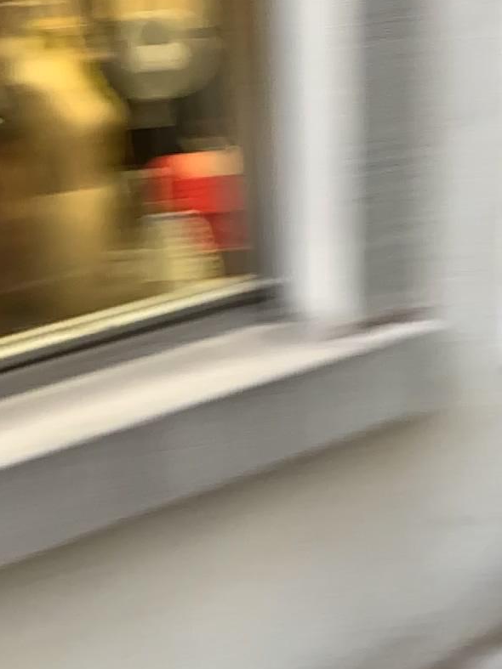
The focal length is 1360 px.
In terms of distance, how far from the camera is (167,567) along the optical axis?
6.40ft

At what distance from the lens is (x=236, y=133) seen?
73.5 inches

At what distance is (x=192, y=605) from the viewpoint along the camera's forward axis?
6.58 ft

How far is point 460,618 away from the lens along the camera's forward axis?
2.39m

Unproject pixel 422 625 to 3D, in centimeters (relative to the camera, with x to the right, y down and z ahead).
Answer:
(28, 48, 234)

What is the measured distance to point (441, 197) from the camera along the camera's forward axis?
83.0 inches

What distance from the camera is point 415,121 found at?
2.03 m

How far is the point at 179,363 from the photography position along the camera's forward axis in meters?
1.92

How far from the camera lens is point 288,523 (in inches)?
81.9

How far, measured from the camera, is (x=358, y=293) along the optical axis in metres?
2.06
